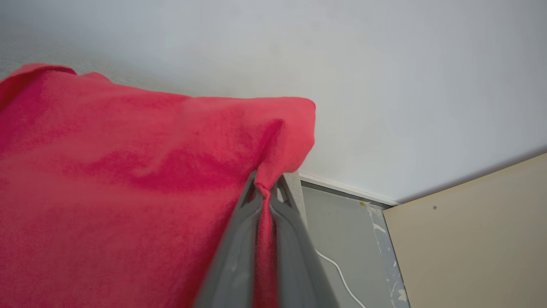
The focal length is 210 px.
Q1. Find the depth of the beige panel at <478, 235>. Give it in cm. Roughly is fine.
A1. 64 cm.

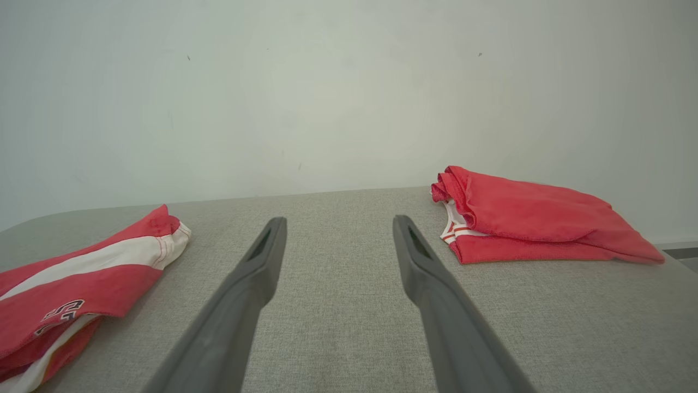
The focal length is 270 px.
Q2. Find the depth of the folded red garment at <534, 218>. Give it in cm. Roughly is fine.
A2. 29 cm.

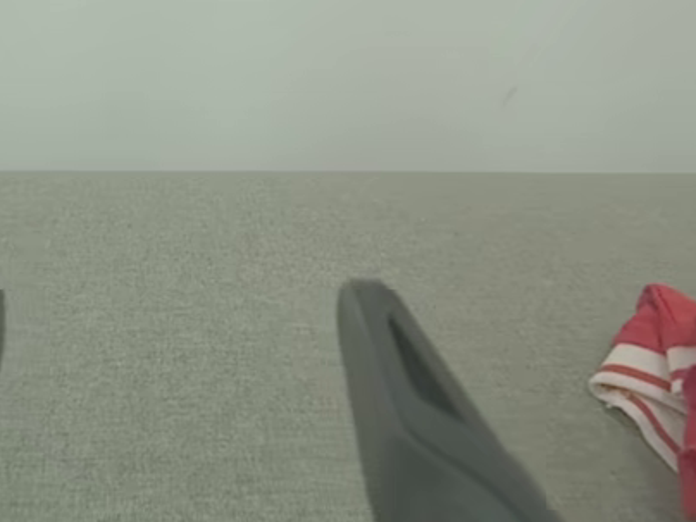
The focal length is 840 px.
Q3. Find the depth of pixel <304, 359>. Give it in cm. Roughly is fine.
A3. 31 cm.

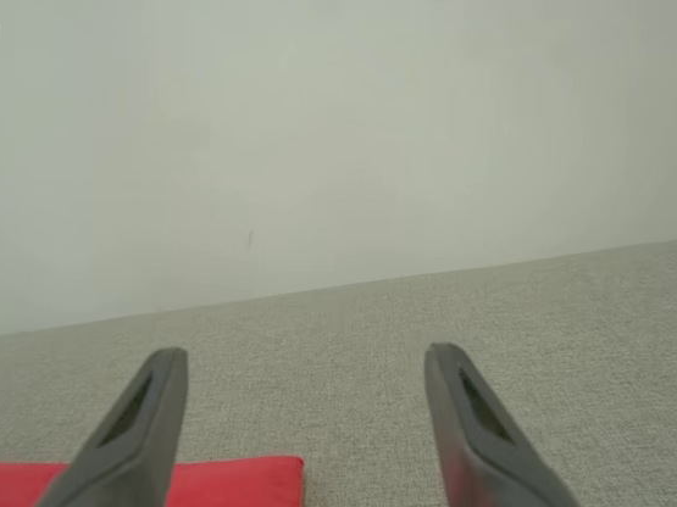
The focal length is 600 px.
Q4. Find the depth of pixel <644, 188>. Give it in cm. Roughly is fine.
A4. 59 cm.

